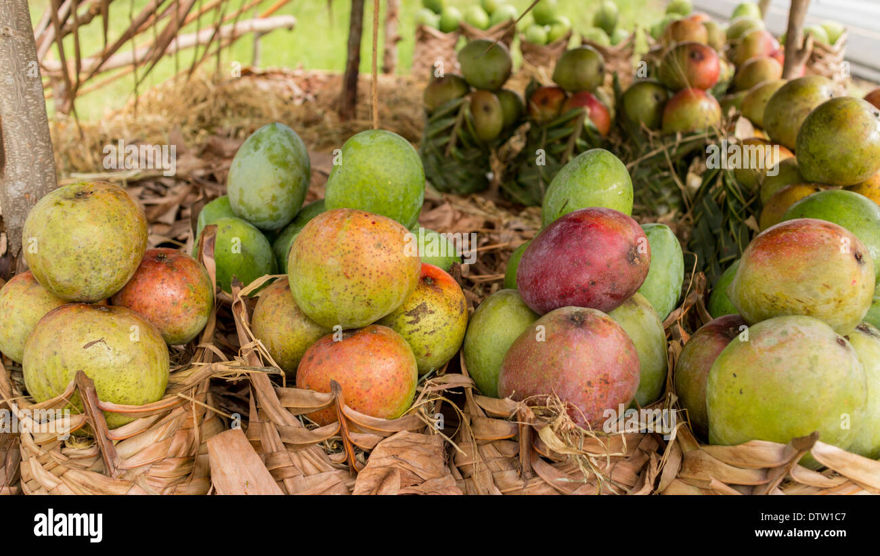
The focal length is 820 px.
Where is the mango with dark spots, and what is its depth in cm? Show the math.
Position in the image: (785, 385)
Edges: (706, 397), (864, 374)
Size in the image = √((864 − 706)² + (397 − 374)²) = 160 px
Physical size ≈ 11.2 cm
Distance = focal length × physical size ÷ size in the image = 820 × 11.2 ÷ 160 = 57.4 cm
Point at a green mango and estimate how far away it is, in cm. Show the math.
Position in the image: (645, 345)
Edges: (634, 294), (656, 399)
Size in the image = √((656 − 634)² + (399 − 294)²) = 107 px
Physical size ≈ 8.8 cm
Distance = focal length × physical size ÷ size in the image = 820 × 8.8 ÷ 107 = 67.4 cm
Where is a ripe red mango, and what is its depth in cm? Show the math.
Position in the image: (583, 261)
Edges: (516, 284), (647, 240)
Size in the image = √((647 − 516)² + (284 − 240)²) = 138 px
Physical size ≈ 11.0 cm
Distance = focal length × physical size ÷ size in the image = 820 × 11.0 ÷ 138 = 65.4 cm
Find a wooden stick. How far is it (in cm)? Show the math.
Position in the image: (181, 43)
Edges: (47, 71), (295, 18)
Size in the image = √((295 − 47)² + (71 − 18)²) = 254 px
Physical size ≈ 63.1 cm
Distance = focal length × physical size ÷ size in the image = 820 × 63.1 ÷ 254 = 203.7 cm
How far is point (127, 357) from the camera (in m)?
0.62
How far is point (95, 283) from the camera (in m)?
0.64
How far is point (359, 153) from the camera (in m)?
0.75
